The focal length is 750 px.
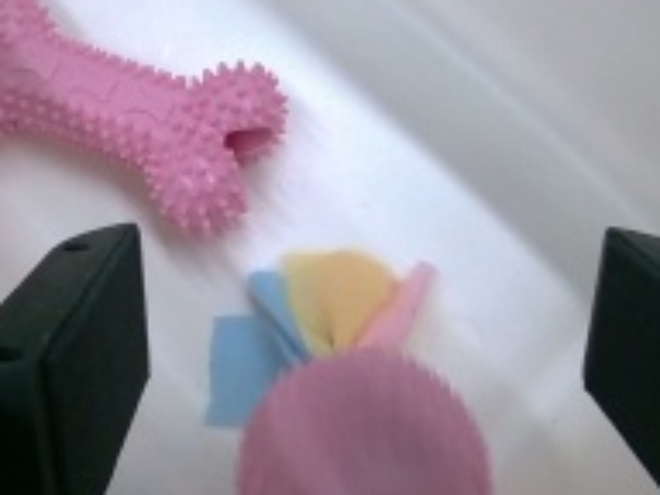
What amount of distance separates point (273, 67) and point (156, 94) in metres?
0.051

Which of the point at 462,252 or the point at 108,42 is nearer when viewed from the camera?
the point at 462,252

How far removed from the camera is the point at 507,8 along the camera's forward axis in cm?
24.1

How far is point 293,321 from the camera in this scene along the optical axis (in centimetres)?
23.2

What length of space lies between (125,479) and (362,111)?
0.468 feet

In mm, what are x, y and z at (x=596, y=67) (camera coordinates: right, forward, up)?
(81, 231, 55)

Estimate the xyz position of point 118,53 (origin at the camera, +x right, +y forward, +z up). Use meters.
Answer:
(-0.076, 0.268, 0.070)

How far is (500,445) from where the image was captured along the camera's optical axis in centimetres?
22.9

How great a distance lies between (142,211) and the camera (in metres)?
0.247

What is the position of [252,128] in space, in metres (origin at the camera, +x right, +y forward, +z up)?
(-0.025, 0.238, 0.038)

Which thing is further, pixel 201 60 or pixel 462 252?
pixel 201 60

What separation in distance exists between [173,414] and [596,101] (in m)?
0.164

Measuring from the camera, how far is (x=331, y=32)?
0.875 ft

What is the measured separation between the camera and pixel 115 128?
0.754ft

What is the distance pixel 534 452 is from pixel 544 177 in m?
0.088

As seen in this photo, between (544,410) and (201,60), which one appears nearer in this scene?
(544,410)

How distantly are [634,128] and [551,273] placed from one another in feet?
0.168

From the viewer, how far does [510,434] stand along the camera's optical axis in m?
0.230

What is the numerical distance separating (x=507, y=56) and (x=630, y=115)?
44mm

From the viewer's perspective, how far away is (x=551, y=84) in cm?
24.3

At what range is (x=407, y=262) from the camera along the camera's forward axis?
246 mm
